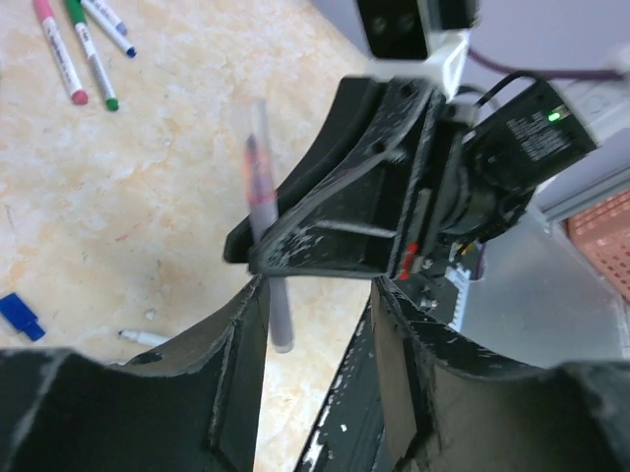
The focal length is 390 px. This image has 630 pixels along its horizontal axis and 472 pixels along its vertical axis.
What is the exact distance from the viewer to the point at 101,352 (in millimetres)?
267

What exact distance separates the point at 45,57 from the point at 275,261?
1.130ft

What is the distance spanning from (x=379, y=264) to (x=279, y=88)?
1.277 ft

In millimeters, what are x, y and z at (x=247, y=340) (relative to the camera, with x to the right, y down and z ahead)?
(-20, 28, 104)

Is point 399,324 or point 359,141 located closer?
point 399,324

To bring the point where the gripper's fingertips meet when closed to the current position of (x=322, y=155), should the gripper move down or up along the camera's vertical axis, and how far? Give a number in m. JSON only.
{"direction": "up", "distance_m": 0.059}

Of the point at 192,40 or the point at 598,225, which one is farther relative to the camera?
the point at 598,225

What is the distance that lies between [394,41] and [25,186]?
0.931 ft

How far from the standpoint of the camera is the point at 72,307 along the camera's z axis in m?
0.269

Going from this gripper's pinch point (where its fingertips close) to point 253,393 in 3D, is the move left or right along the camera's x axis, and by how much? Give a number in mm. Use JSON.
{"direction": "left", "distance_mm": 21}

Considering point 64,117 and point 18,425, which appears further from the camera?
point 64,117

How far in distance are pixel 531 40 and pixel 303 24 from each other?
1.220ft

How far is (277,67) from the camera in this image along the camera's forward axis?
0.528 meters

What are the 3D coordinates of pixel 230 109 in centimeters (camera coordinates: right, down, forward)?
(-10.3, -14.7, 44.3)

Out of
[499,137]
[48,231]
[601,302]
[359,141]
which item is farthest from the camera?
[601,302]

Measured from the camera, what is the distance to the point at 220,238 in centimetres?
36.0

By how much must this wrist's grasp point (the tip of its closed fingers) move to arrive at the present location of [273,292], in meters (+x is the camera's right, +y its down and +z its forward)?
(-0.021, 0.005, 0.016)

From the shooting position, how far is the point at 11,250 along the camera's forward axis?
0.868ft

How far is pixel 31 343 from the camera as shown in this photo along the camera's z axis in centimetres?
24.8

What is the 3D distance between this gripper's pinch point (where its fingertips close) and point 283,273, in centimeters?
2.0

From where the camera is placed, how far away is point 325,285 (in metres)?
0.403

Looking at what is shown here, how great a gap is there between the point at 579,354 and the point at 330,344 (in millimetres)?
481

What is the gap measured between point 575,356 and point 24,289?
71.4 centimetres

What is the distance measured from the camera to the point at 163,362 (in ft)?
0.235

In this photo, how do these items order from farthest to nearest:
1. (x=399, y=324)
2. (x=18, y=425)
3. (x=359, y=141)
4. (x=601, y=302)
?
(x=601, y=302)
(x=359, y=141)
(x=399, y=324)
(x=18, y=425)

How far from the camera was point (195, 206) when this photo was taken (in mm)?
360

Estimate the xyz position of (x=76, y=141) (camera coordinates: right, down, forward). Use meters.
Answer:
(-0.208, -0.082, 0.325)
